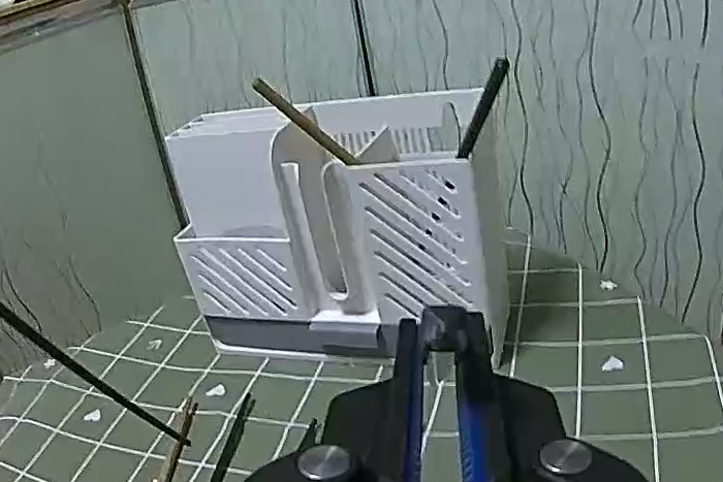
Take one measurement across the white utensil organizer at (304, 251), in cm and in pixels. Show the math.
Actual size ≈ 18.7 cm
Edge pixels: (327, 101), (349, 350)
Size in pixels = √((349 - 327)² + (350 - 101)²) = 250 px
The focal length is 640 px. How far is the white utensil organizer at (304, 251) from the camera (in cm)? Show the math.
Depth = focal length · actual size / size in pixels = 640 · 18.7 / 250 = 47.9 cm
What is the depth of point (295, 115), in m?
0.369
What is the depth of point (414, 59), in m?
0.767
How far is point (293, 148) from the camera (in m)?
0.425
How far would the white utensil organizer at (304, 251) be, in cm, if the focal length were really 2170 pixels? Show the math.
Depth = focal length · actual size / size in pixels = 2170 · 18.7 / 250 = 162.3 cm
